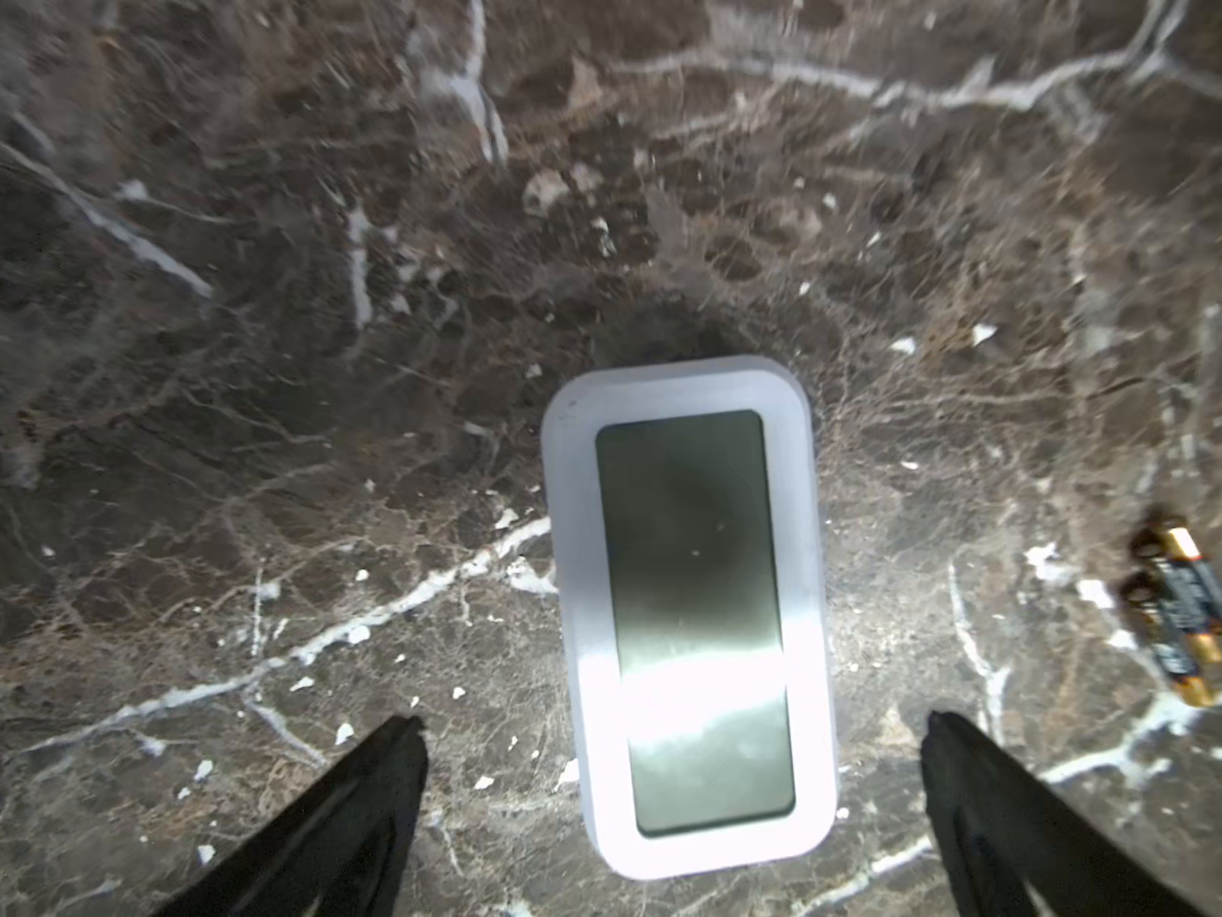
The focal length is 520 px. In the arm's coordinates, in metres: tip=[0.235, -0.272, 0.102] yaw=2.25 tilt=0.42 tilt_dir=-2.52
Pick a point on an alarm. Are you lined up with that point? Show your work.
Alarm: at (690, 619)
Going straight down, the gripper lands at: (660, 630)
Gap right in the image ≈ 0.008 m
Gap up in the image ≈ 0.003 m
Image right, in the arm's axes = (cos(yaw), sin(yaw)) = (cos(2.25), sin(2.25)) = (-0.628, 0.778)
Image up, in the arm's axes = (-sin(yaw), cos(yaw)) = (-0.778, -0.628)
Move = gap right * image right + gap up * image up = 0.008 * (-0.628, 0.778) + 0.003 * (-0.778, -0.628) = (-0.007, 0.004) m
Goal = tip + move = (0.235, -0.272) + (-0.007, 0.004) = (0.228, -0.268) m
Distance to move = sqrt((-0.007)^2 + 0.004^2) = 0.008 m
Lined up (within 0.02 m)? 0.008 < 0.02, so yes
